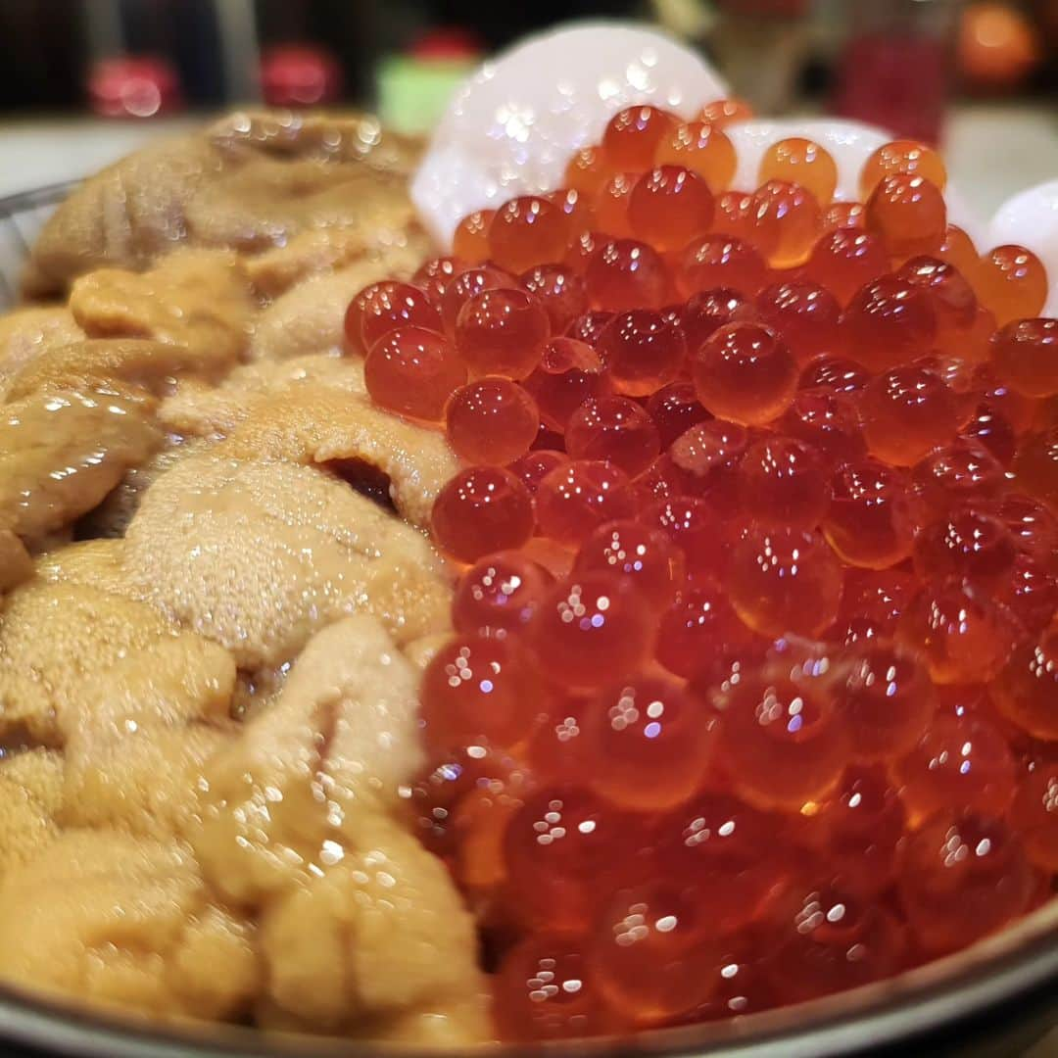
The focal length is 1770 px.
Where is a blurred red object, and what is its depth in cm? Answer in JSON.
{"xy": [134, 87], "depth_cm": 77.5}
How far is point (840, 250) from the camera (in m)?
0.36
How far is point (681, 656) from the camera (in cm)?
32.2
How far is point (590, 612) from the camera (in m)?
0.31
